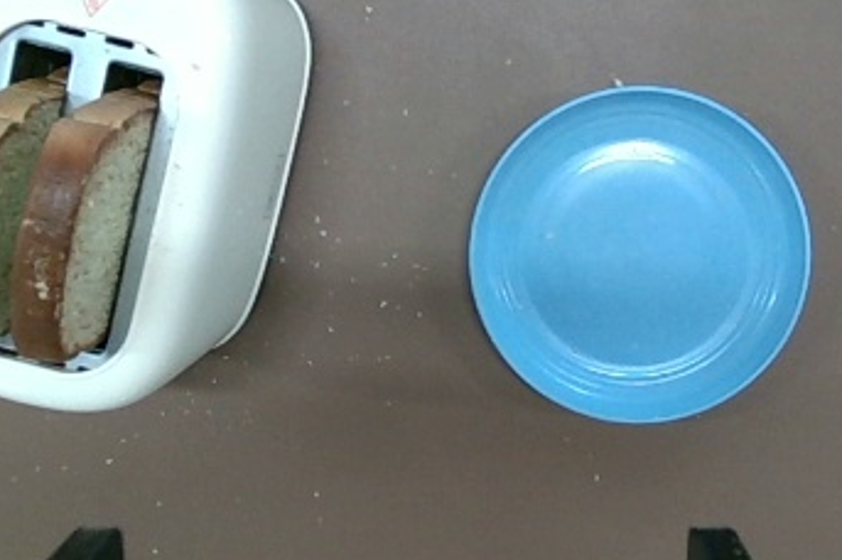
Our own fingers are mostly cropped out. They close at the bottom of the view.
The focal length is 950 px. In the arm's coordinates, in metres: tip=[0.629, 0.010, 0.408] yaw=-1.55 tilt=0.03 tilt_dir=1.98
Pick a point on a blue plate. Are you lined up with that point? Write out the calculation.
Blue plate: at (639, 256)
Where the gripper would land: (470, 227)
Error right in the image ≈ 0.101 m
Error up in the image ≈ -0.021 m
Image right, in the arm's axes = (cos(yaw), sin(yaw)) = (cos(-1.55), sin(-1.55)) = (0.021, -1.000)
Image up, in the arm's axes = (-sin(yaw), cos(yaw)) = (1.000, 0.021)
Move = error right × image right + error up × image up = 0.101 × (0.021, -1.000) + (-0.021) × (1.000, 0.021) = (-0.019, -0.101) m
Target = tip + move = (0.629, 0.010) + (-0.019, -0.101) = (0.610, -0.091) m
Distance to move = √((-0.019)² + (-0.101)²) = 0.103 m
Lined up (within 0.02 m)? 0.103 ≥ 0.02, so no
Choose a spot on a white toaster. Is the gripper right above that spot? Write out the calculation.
White toaster: at (121, 3)
Where the gripper would land: (470, 227)
Error right in the image ≈ -0.146 m
Error up in the image ≈ 0.119 m
Image right, in the arm's axes = (cos(yaw), sin(yaw)) = (cos(-1.55), sin(-1.55)) = (0.021, -1.000)
Image up, in the arm's axes = (-sin(yaw), cos(yaw)) = (1.000, 0.021)
Move = error right × image right + error up × image up = -0.146 × (0.021, -1.000) + 0.119 × (1.000, 0.021) = (0.116, 0.148) m
Target = tip + move = (0.629, 0.010) + (0.116, 0.148) = (0.745, 0.158) m
Distance to move = √(0.116² + 0.148²) = 0.188 m
Lined up (within 0.02 m)? 0.188 ≥ 0.02, so no
